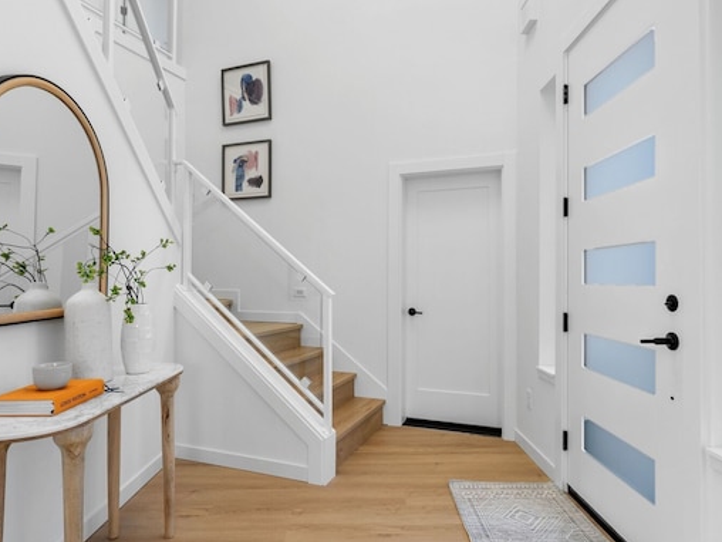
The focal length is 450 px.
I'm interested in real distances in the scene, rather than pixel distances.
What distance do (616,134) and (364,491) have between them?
218 cm

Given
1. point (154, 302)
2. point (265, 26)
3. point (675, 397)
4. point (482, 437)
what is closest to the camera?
point (675, 397)

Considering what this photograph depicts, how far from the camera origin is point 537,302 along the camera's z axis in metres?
2.88

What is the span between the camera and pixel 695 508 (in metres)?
1.47

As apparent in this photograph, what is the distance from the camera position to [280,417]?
259 cm

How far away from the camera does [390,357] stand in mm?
3584

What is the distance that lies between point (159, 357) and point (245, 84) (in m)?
2.67

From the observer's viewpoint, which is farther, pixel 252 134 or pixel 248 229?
pixel 252 134

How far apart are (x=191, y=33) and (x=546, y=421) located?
458 cm

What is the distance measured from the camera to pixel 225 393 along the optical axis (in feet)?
8.93

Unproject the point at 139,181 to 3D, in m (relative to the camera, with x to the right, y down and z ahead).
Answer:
(-1.19, -0.48, 2.42)

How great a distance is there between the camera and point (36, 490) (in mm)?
1681

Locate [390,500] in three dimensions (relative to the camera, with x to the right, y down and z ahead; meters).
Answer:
(0.15, 1.20, 2.32)

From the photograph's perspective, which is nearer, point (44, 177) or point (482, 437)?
point (44, 177)

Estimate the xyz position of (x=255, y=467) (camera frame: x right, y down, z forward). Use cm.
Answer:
(-63, 117, 264)

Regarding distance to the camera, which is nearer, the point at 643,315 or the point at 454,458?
the point at 643,315

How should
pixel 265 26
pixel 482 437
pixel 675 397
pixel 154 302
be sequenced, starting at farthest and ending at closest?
pixel 265 26 → pixel 482 437 → pixel 154 302 → pixel 675 397

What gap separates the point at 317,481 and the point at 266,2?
158 inches

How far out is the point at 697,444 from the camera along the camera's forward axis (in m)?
1.47

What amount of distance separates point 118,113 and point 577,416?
2778 millimetres

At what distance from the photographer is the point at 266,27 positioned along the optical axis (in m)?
4.10

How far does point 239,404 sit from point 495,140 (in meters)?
2.61

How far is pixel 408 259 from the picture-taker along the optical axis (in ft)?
12.2
